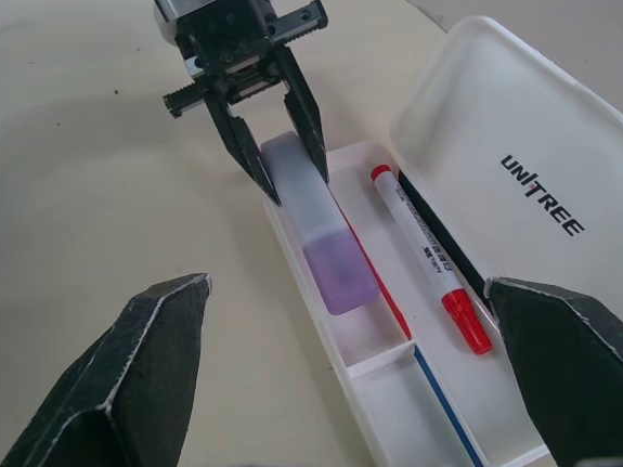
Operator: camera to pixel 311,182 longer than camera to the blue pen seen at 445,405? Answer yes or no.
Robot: Yes
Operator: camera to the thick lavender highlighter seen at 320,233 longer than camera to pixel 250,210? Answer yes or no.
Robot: No
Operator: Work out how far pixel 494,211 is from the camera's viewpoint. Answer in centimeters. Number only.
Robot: 21.9
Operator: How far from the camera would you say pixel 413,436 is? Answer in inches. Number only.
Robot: 7.3
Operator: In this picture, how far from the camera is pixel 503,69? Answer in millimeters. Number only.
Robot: 214
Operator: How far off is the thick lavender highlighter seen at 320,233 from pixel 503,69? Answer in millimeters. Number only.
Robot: 124
